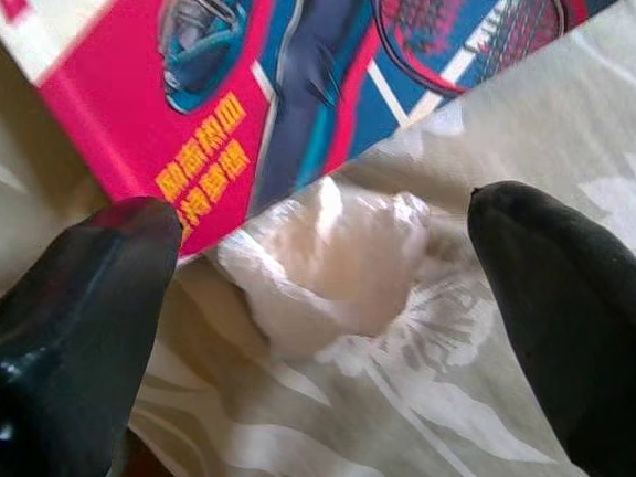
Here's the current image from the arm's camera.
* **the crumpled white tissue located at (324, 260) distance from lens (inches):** 5
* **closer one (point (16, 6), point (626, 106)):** point (16, 6)
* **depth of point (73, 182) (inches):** 4
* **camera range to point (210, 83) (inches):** 4
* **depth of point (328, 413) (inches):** 5
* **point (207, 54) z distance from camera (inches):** 4
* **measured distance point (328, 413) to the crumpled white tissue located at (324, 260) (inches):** 2
